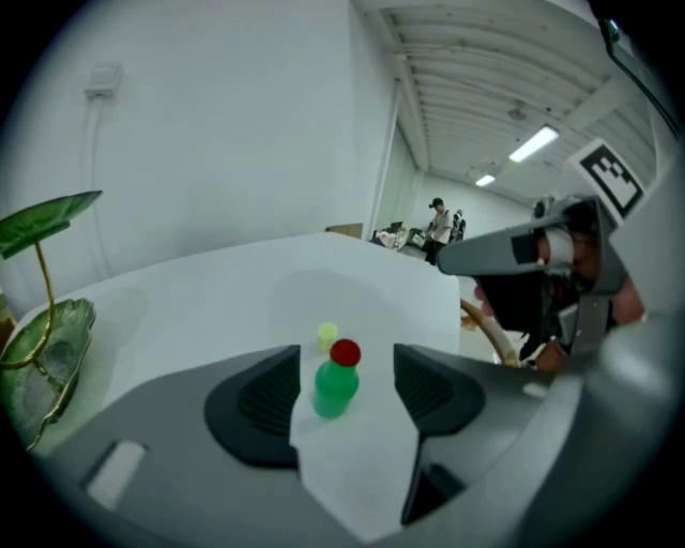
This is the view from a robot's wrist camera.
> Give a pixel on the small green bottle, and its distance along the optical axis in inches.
[334, 387], 3.6 inches
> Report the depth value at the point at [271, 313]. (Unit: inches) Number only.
8.9
